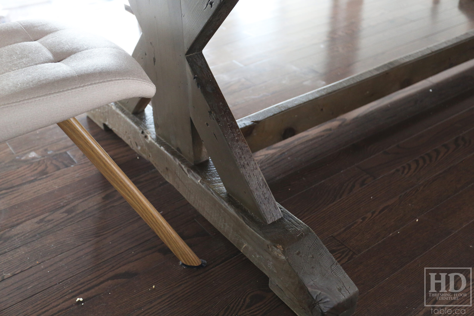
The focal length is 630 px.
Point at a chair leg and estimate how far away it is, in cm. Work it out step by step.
Position in the image: (129, 190)
Endpoints: (66, 120), (195, 265)
Span in pixels = √((195 - 66)² + (265 - 120)²) = 194 px
Real span ≈ 36.0 cm
Distance from the camera = focal length · real span / span in pixels = 630 · 36.0 / 194 = 116.9 cm
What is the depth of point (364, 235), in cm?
128.6
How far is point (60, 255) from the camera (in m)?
1.249
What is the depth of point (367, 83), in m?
1.562
